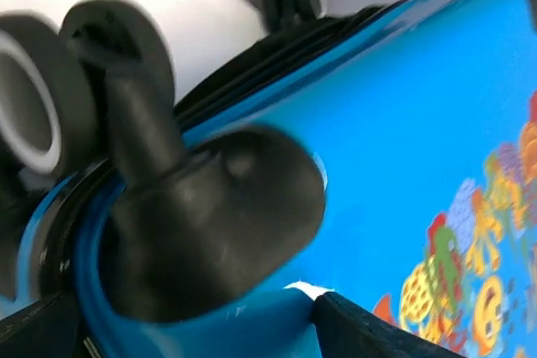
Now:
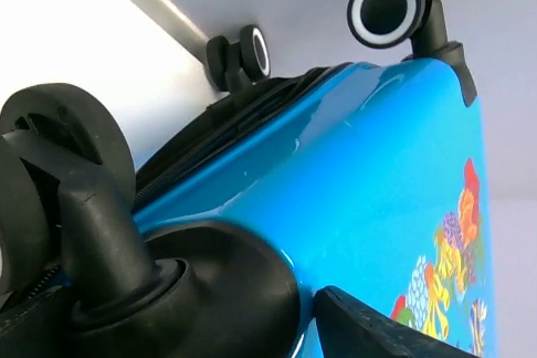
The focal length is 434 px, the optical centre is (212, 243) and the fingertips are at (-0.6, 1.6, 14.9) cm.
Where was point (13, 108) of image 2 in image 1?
[72, 21]
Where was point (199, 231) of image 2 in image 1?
[236, 135]
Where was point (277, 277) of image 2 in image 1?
[307, 176]
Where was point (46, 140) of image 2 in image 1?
[98, 45]
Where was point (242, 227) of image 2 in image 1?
[278, 130]
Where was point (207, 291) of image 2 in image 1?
[237, 182]
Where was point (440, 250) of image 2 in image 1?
[493, 178]
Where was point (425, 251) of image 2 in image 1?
[475, 176]
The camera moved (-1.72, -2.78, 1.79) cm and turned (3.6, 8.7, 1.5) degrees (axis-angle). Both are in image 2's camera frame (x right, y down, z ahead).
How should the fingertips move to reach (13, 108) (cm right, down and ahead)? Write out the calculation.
Match in image 1: (72, 21)
Lens distortion: small
Without the rotation = (72, 21) rotated by (-3.6, -8.7, -1.5) degrees = (-5, 46)
Disparity in y = 46 - 108 = -62 px
Pixels from centre = 46 - 243 = -197 px
Depth = (focal length · move down - pixels from centre · move ahead) / disparity = (434 · (-2.78) - (-197) · 1.79) / (-62) = (-1206.52 - (-352.63)) / (-62) = -853.89 / (-62) = 13.8 cm
Right of the camera = (x - centre x) · depth / focal length = (13 - 212) · 13.8 / 434 = -6.3 cm
Down from the camera = (y - centre y) · depth / focal length = (108 - 243) · 13.8 / 434 = -4.3 cm
From the fingertips = (right, down, depth) - fingertips = (-6.3, -4.3, 13.8) - (-0.6, 1.6, 14.9) = (-5.7, -5.9, -1.1) cm
Between the fingers? no
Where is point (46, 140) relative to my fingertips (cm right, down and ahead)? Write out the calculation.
Match in image 1: (98, 45)
Lens distortion: small
Without the rotation = (98, 45) rotated by (-3.6, -8.7, -1.5) degrees = (23, 71)
Disparity in y = 71 - 140 = -69 px
Pixels from centre = 71 - 243 = -172 px
Depth = (focal length · move down - pixels from centre · move ahead) / disparity = (434 · (-2.78) - (-172) · 1.79) / (-69) = (-1206.52 - (-307.88)) / (-69) = -898.64 / (-69) = 13.0 cm
Right of the camera = (x - centre x) · depth / focal length = (46 - 212) · 13.0 / 434 = -5.0 cm
Down from the camera = (y - centre y) · depth / focal length = (140 - 243) · 13.0 / 434 = -3.1 cm
From the fingertips = (right, down, depth) - fingertips = (-5.0, -3.1, 13.0) - (-0.6, 1.6, 14.9) = (-4.4, -4.7, -1.9) cm
Between the fingers? no
